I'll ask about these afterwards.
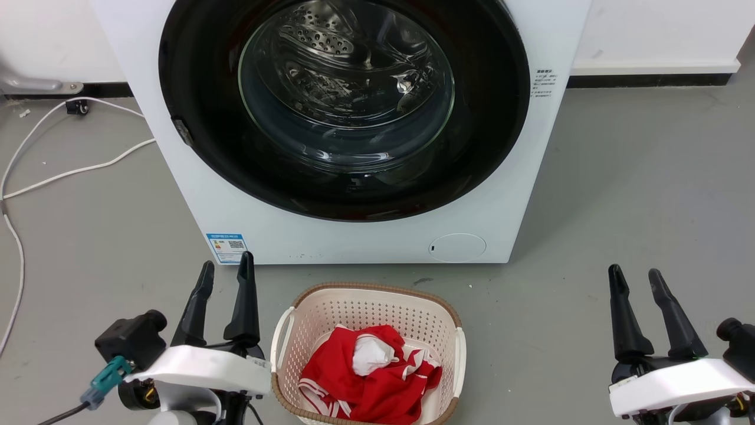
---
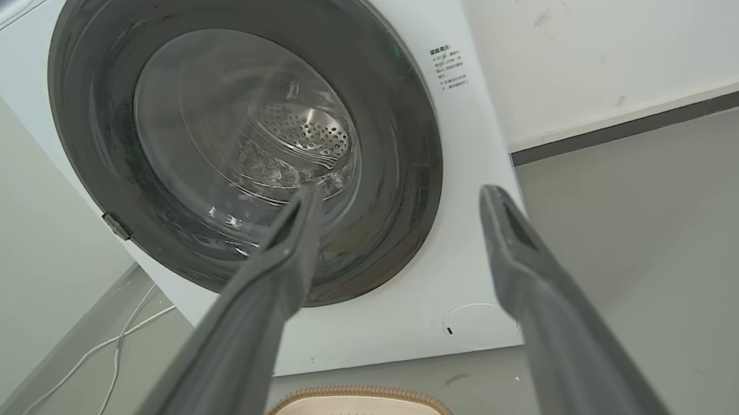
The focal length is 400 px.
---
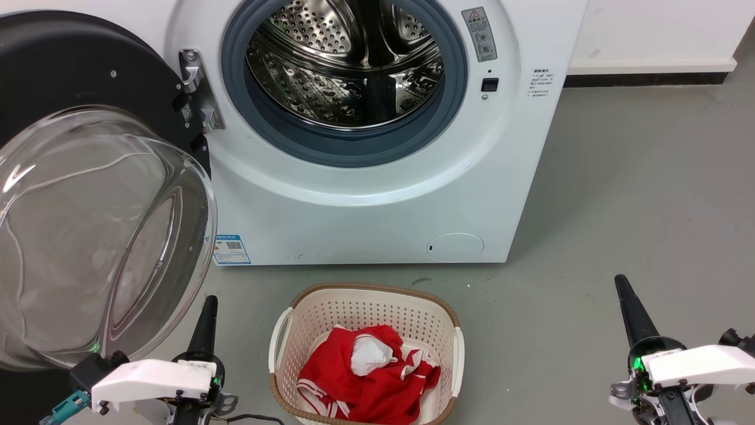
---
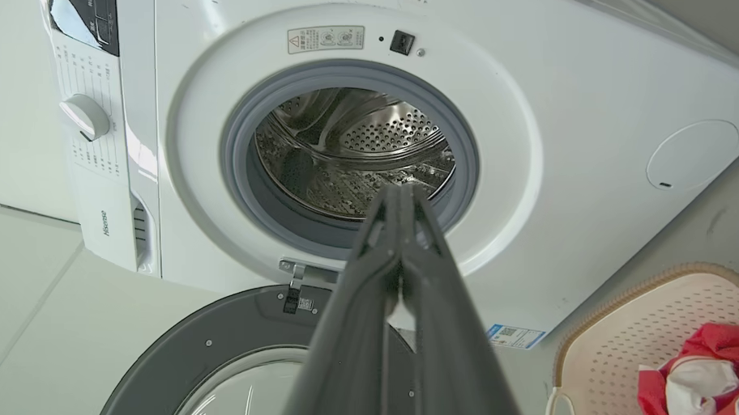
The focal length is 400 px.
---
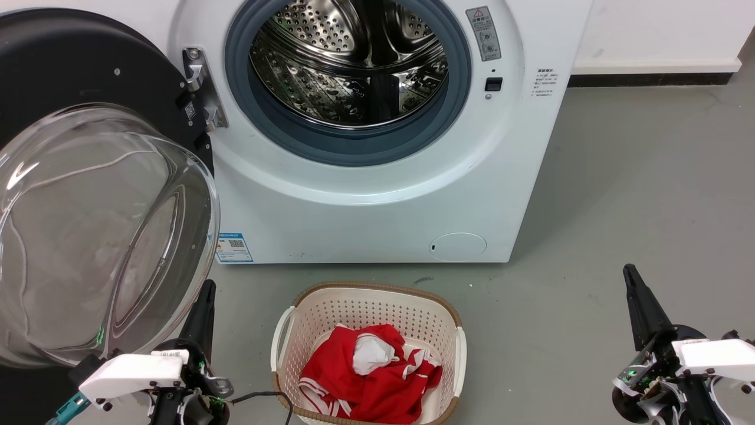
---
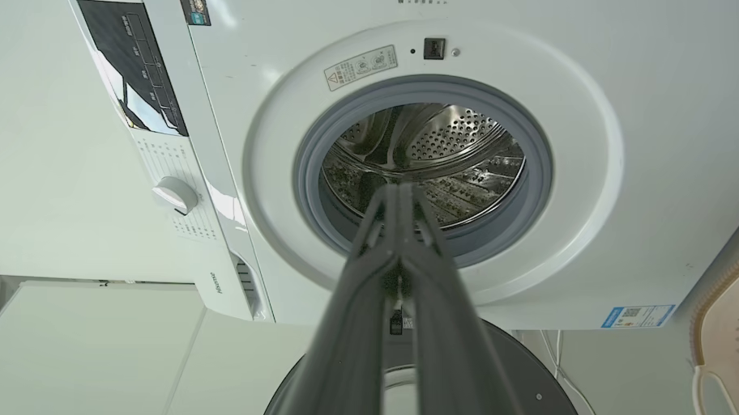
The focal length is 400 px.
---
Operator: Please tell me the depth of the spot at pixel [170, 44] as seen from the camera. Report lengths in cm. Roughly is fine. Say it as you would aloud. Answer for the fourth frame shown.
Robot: Forty-one centimetres.
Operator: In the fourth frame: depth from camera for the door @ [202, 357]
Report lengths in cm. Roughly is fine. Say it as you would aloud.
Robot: Fifty-eight centimetres.
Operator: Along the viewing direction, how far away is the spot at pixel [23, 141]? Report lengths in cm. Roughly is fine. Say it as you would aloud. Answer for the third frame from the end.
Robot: One hundred fourteen centimetres.
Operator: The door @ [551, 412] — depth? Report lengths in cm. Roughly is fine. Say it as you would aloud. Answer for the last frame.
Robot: Fifty-seven centimetres.
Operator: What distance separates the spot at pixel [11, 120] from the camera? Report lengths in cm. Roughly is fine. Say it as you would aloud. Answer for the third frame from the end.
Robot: One hundred ten centimetres.
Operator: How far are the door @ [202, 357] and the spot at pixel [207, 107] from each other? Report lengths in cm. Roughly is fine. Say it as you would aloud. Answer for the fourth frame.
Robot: Thirty-four centimetres.
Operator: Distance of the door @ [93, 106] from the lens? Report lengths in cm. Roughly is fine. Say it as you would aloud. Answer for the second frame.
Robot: Fifty centimetres.
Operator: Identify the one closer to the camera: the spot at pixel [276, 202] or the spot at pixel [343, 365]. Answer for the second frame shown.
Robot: The spot at pixel [276, 202].
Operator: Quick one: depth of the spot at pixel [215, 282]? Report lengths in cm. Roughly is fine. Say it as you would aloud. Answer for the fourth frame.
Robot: Sixty-nine centimetres.
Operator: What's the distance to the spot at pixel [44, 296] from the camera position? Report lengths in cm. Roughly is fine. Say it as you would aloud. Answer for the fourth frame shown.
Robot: One hundred twenty-four centimetres.
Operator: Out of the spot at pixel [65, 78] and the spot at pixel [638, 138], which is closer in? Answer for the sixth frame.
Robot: The spot at pixel [638, 138].
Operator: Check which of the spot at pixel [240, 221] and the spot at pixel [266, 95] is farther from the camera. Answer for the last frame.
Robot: The spot at pixel [240, 221].
